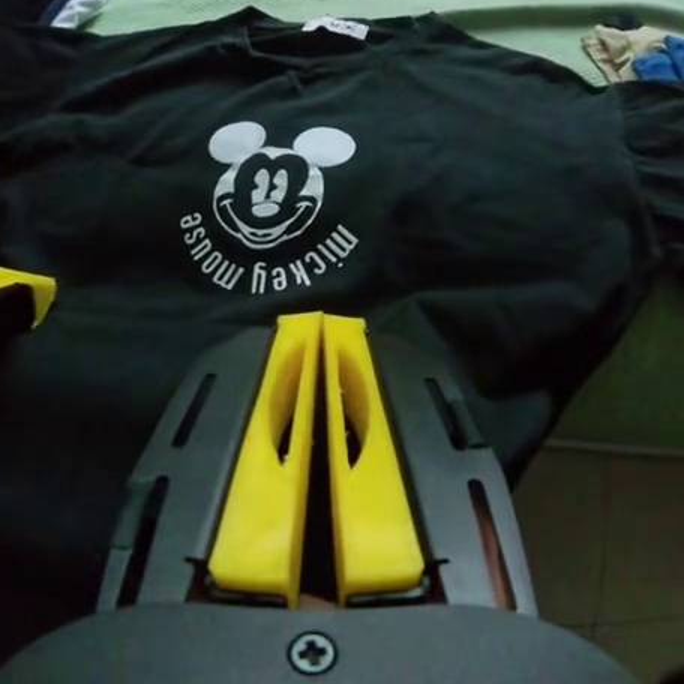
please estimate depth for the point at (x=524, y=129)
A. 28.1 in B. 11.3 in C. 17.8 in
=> B.
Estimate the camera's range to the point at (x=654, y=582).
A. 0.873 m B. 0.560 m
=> B.
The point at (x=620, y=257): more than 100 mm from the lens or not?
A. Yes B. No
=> A.
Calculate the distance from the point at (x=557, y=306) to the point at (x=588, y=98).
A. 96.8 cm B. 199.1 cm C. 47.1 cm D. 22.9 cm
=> D.
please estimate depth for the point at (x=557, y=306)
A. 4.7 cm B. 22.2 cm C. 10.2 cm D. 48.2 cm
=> B.
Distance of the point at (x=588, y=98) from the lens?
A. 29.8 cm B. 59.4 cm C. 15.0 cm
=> A.
